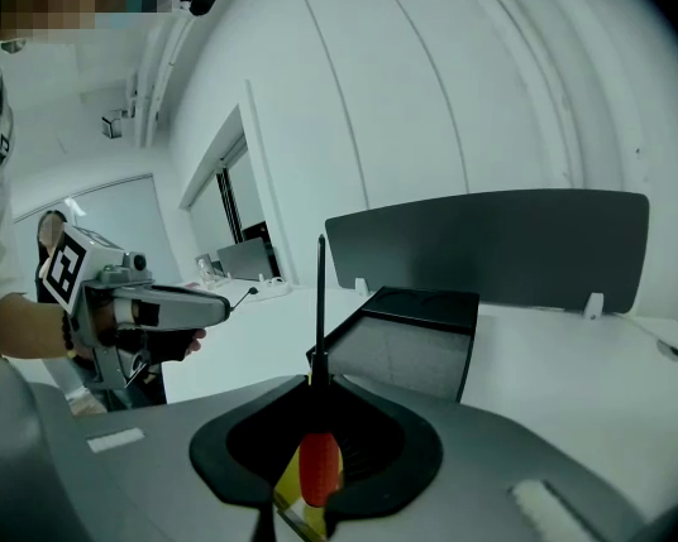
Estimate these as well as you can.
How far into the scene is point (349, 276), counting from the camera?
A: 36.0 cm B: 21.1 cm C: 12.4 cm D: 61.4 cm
D
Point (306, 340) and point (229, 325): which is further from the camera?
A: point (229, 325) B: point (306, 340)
A
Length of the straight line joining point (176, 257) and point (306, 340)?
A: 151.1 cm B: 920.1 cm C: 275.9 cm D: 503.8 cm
C
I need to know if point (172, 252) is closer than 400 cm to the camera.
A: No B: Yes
B
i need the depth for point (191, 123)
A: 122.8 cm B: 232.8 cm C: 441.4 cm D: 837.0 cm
A
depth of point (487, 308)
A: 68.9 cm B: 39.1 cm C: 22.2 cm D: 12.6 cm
B
